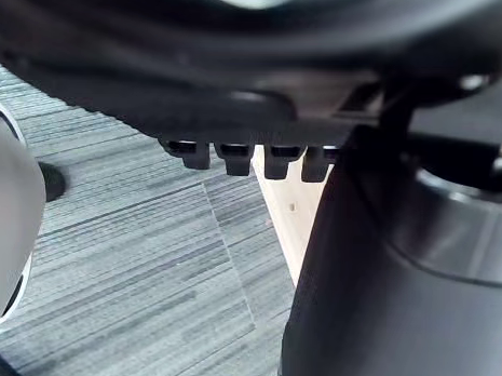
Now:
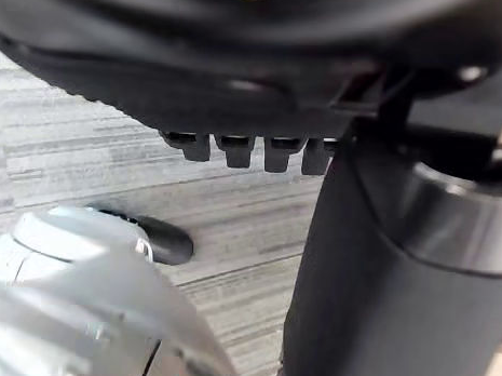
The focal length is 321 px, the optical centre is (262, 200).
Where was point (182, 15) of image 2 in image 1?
moved
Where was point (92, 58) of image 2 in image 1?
on the gripper
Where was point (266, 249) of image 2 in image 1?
[155, 182]
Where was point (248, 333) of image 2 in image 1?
[147, 268]
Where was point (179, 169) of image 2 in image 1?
[34, 101]
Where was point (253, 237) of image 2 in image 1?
[138, 171]
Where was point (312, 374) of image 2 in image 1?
on the gripper
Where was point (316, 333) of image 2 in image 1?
on the gripper
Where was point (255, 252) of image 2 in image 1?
[143, 187]
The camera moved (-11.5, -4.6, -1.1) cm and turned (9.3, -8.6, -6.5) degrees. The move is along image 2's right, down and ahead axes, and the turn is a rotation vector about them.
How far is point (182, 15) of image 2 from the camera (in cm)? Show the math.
Same point in image 1: it moved, so can't triangulate
Estimated depth ≈ 4.3 cm
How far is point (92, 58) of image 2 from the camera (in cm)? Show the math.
Same point in image 1: it moves with the camera, so can't triangulate
Estimated depth ≈ 4.9 cm
